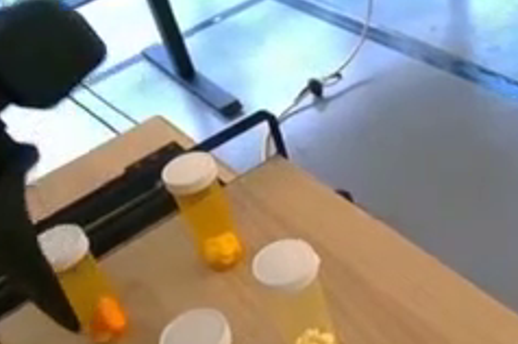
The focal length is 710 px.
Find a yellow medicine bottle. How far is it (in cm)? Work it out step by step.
Position in the image: (190, 173)
Opposite edges: (180, 155), (234, 262)
Size in the image = sqrt((234 - 180)^2 + (262 - 155)^2) = 120 px
Actual size ≈ 6.4 cm
Depth = focal length * actual size / size in the image = 710 * 6.4 / 120 = 37.9 cm
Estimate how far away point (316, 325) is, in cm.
30.8
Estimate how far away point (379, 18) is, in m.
2.768
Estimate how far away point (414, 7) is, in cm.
279.4
